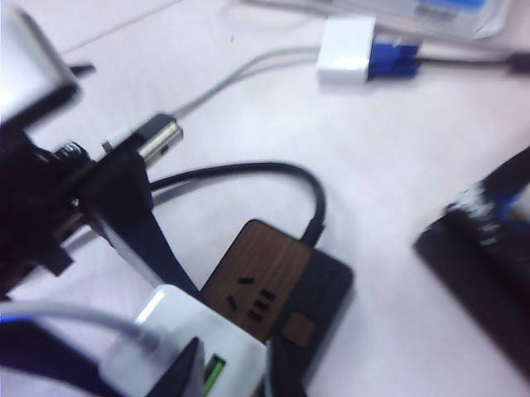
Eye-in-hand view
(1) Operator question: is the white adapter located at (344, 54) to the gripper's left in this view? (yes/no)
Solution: no
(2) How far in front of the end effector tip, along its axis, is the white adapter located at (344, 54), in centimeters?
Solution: 25.5 cm.
